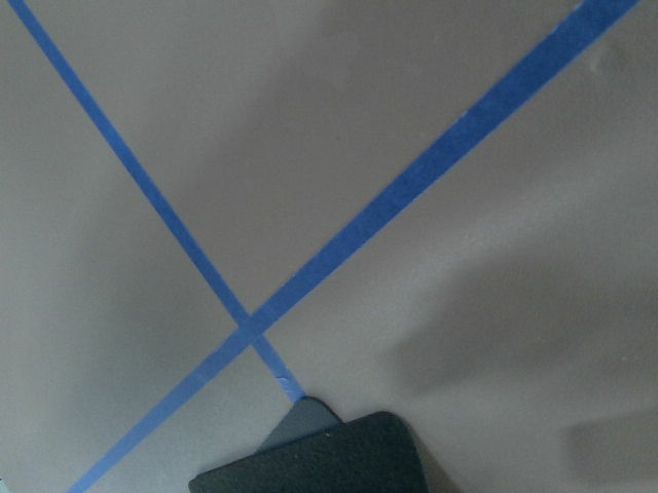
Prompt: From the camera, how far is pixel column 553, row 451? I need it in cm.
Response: ~16.6 cm.

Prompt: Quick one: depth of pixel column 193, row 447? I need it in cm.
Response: ~27.3 cm.

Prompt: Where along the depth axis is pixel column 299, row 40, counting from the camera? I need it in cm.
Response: ~17.6 cm.

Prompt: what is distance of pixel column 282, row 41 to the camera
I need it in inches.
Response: ~7.1 in.

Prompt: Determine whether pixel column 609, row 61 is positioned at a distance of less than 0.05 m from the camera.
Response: No.

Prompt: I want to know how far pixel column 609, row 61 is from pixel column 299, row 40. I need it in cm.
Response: ~10.2 cm.

